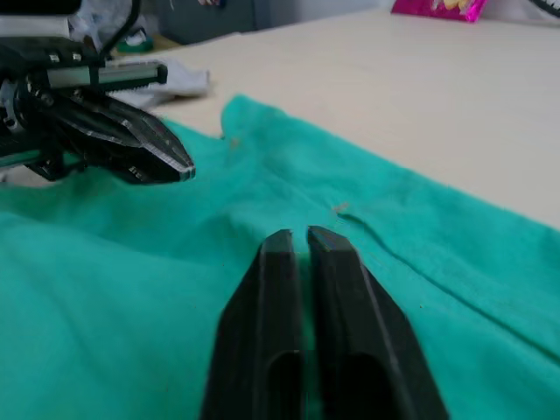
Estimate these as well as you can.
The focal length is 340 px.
Is it the case that pixel (72, 226) lies farther from the camera than pixel (115, 313)? Answer yes or no. -> Yes
Is pixel (120, 334) more in the foreground than pixel (60, 25)? Answer yes or no. -> Yes
What's the z-distance of pixel (240, 294) from the camera in m? Tell me briefly. -> Looking through the camera, pixel (240, 294) is about 0.070 metres away.
Could you tell me how far apart pixel (72, 226) and pixel (115, 313) really are in m? Tell me briefly. -> Taking depth into account, pixel (72, 226) and pixel (115, 313) are 0.081 metres apart.
What's nearer the camera in this picture, pixel (73, 282) or pixel (97, 165)? Tell me briefly. -> Of the two, pixel (73, 282) and pixel (97, 165), the one nearest the camera is pixel (73, 282).
How far does pixel (60, 25) sit from pixel (97, 165) in m? Tell me briefly. -> The Euclidean distance from pixel (97, 165) to pixel (60, 25) measures 0.068 metres.
What's the distance between pixel (120, 334) and pixel (73, 282) in m? Tell me briefly. -> A string stretched from pixel (120, 334) to pixel (73, 282) would measure 0.032 metres.
